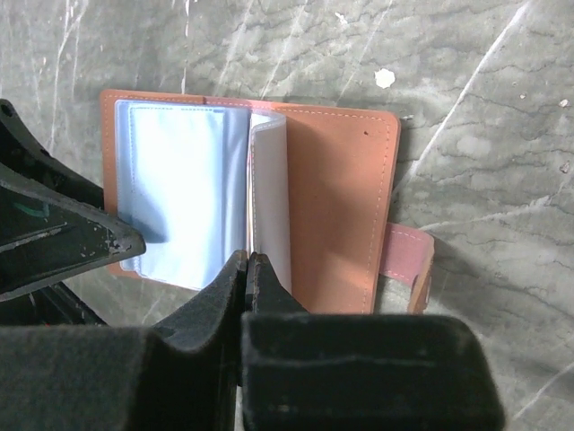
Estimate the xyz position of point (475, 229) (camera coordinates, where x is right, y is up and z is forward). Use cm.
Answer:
(6.3, -0.5, 13.4)

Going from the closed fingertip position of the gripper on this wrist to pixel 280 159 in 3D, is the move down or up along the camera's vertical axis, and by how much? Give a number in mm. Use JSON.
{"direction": "up", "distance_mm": 40}

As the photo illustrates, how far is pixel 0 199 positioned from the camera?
0.182 metres

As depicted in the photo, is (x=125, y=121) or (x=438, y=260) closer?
(x=438, y=260)

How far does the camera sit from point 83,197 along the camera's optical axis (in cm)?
21.3

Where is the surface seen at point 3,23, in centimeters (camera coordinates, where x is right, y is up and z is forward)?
(-27.9, 18.8, 36.2)

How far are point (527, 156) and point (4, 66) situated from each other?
46.2 cm

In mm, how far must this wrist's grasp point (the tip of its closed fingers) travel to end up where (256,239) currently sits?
9

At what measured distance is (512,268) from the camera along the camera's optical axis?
0.129 meters

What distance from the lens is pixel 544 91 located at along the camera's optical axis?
0.379ft

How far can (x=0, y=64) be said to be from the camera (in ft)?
1.267

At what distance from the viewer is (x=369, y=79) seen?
147mm

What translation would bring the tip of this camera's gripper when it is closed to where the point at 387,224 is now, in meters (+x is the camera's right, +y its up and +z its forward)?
(0.052, 0.015, 0.004)

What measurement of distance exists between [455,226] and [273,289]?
7.3 centimetres

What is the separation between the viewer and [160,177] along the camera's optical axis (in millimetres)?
195

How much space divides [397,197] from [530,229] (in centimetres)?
4.4

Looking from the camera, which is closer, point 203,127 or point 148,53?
point 203,127

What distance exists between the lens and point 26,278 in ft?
0.626

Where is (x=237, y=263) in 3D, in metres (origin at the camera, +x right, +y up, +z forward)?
(-0.017, -0.016, 0.130)

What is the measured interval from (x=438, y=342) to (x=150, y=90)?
0.784 feet

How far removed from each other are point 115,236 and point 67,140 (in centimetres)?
17.3

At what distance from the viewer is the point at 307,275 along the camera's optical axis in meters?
0.173

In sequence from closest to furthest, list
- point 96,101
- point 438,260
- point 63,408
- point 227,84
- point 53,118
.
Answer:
point 63,408 < point 438,260 < point 227,84 < point 96,101 < point 53,118

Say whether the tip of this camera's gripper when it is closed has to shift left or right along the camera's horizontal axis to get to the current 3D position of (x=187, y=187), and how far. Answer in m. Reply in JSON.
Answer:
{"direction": "left", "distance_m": 0.036}

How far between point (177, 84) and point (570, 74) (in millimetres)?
179

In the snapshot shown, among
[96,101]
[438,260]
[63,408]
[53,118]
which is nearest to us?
[63,408]

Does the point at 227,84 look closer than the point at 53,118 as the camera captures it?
Yes
